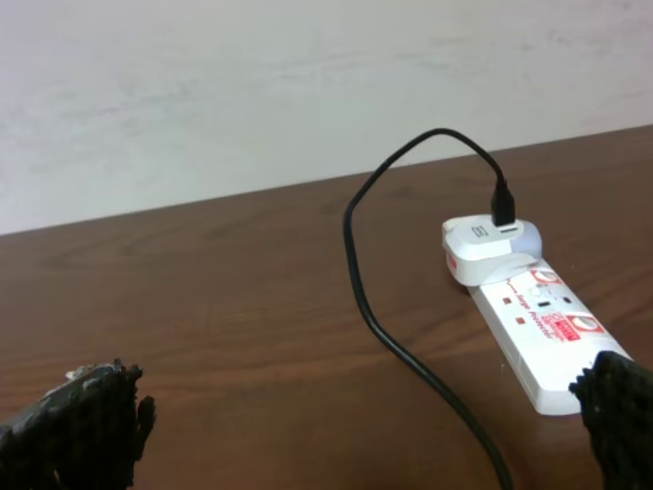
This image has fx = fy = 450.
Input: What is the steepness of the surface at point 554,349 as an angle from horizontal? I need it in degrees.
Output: about 1 deg
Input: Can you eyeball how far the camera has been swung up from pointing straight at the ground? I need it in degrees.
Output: about 59 deg
